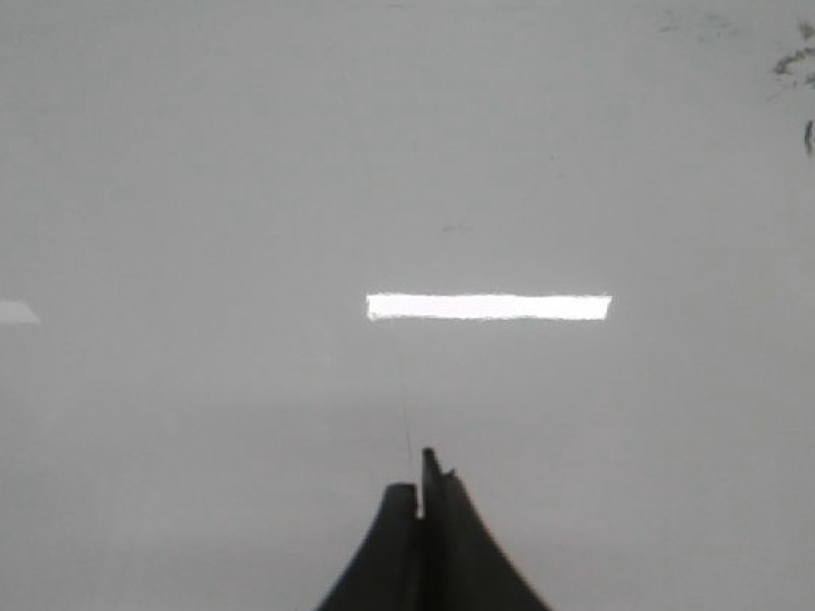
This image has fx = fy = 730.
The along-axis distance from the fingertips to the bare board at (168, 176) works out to 0.222 m.
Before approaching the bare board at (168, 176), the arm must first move 0.110 m to the left and 0.025 m up.
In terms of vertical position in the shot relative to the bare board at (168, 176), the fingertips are further down.
